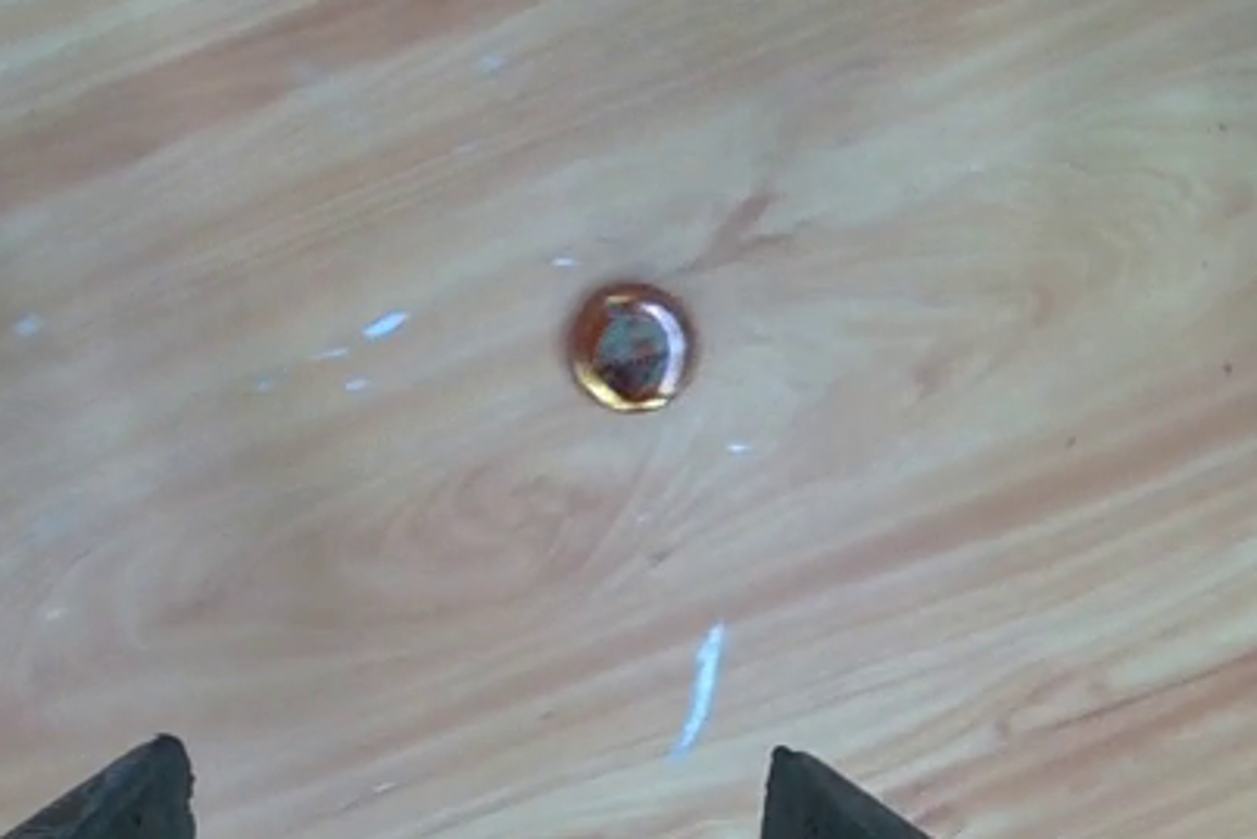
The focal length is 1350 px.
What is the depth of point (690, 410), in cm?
28.5
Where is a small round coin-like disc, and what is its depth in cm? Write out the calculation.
Location: (628, 329)
Endpoints: (630, 285), (630, 410)
Apparent span = 410 - 285 = 125 px
True span: about 2.5 cm
Distance = focal length * true span / apparent span = 1350 * 2.5 / 125 = 27.0 cm
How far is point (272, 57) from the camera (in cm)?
25.6
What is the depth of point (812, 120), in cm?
27.2
